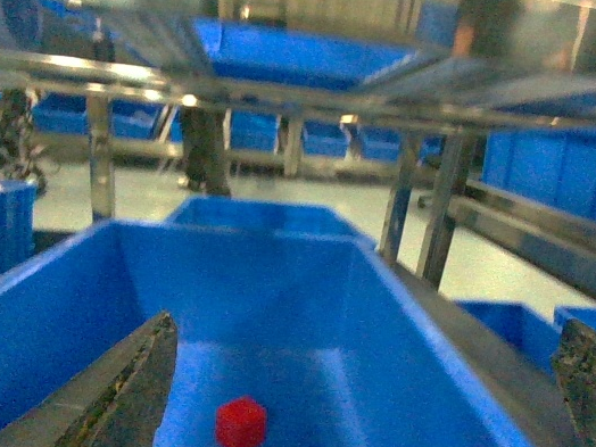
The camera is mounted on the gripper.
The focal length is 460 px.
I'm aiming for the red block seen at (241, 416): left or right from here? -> left
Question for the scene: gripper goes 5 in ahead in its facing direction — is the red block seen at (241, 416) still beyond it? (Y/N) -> Y
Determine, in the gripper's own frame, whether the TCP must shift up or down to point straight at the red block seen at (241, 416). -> down
